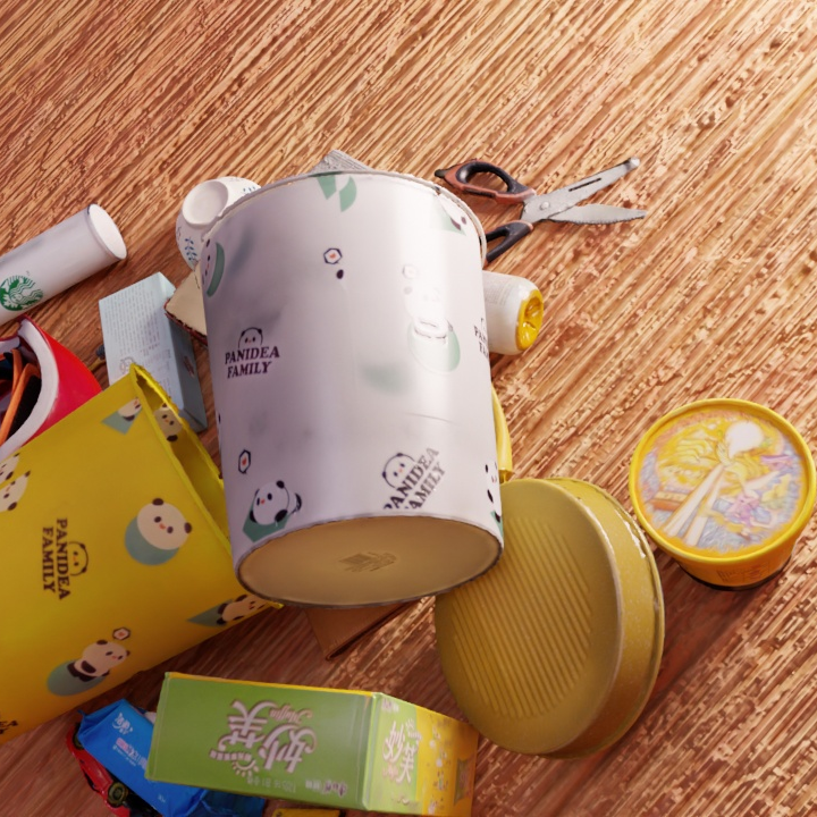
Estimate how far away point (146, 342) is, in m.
1.01
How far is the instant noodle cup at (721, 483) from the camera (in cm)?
73.3
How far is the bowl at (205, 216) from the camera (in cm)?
107.7
